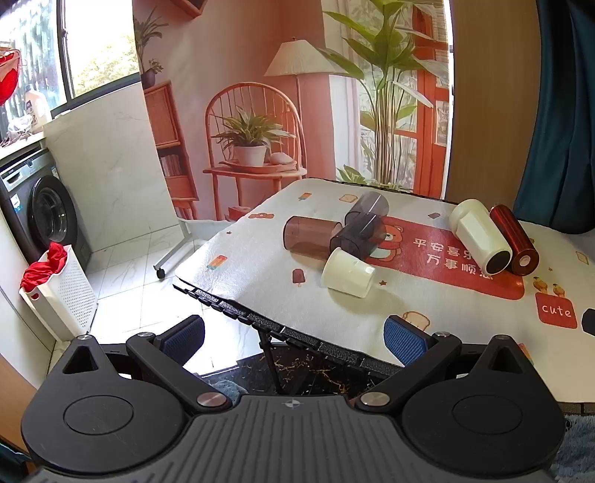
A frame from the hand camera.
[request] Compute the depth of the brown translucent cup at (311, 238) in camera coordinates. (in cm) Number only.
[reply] 48
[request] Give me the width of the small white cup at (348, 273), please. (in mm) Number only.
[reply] 74
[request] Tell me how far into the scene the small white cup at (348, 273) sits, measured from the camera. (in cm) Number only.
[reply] 39
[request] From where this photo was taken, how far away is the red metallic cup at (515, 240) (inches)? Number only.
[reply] 16
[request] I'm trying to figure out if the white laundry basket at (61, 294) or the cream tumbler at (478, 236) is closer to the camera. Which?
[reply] cream tumbler
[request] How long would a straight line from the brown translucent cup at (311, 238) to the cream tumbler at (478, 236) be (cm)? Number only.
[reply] 30
